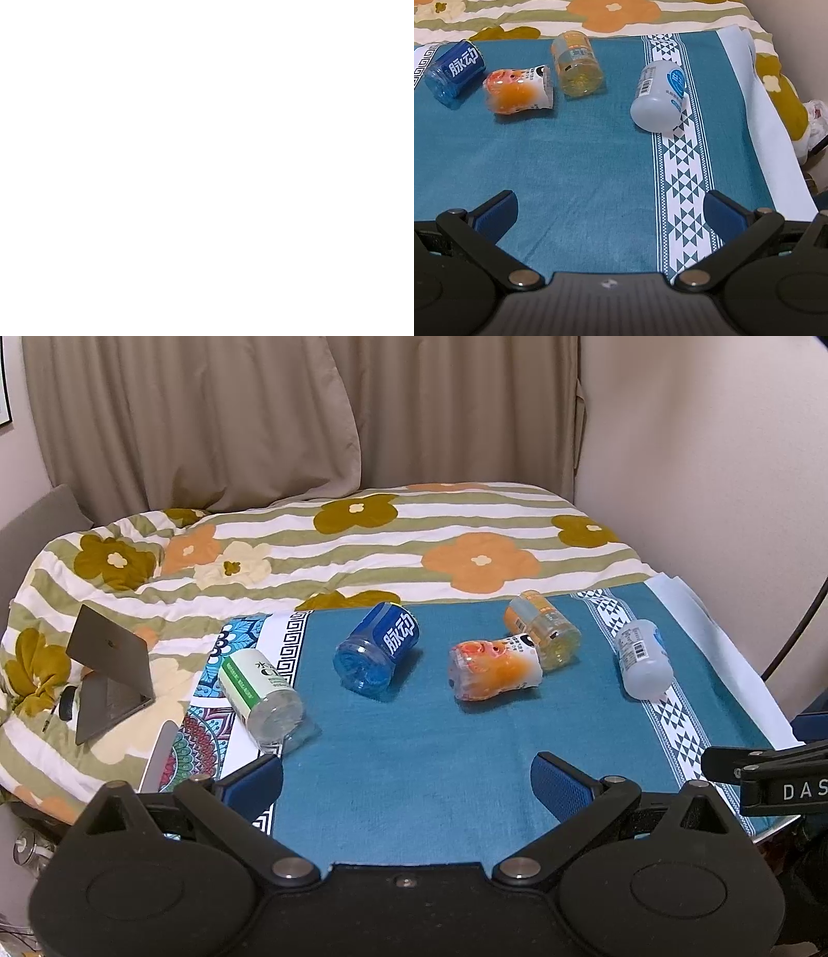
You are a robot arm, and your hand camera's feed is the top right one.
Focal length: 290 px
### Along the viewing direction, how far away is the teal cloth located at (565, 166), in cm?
I'd estimate 33.4 centimeters.

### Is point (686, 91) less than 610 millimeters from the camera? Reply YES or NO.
YES

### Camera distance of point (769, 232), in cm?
Its depth is about 7.8 centimeters.

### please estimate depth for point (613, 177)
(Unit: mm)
Depth: 330 millimeters.

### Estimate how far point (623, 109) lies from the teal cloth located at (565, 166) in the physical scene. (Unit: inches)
Close to 4.3 inches.

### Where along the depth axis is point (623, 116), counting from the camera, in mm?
It's about 372 millimeters away.

